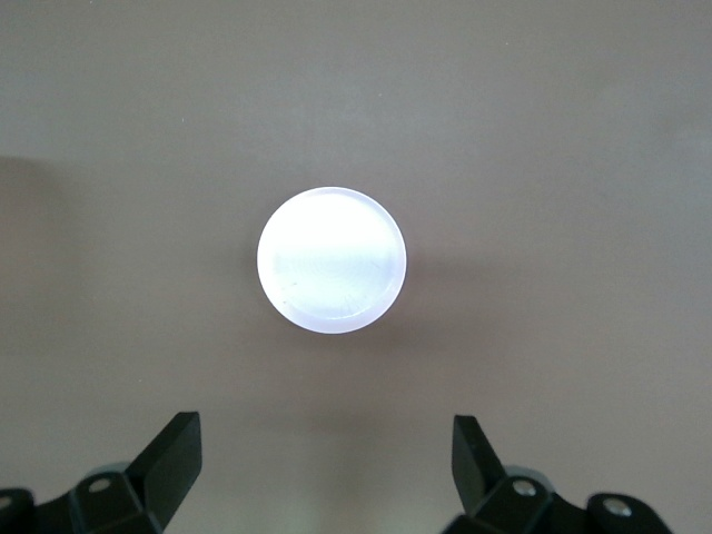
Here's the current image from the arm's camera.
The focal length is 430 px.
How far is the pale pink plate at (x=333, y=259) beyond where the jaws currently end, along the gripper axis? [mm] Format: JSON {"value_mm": 393}
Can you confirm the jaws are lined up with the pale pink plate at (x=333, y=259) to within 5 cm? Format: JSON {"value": true}
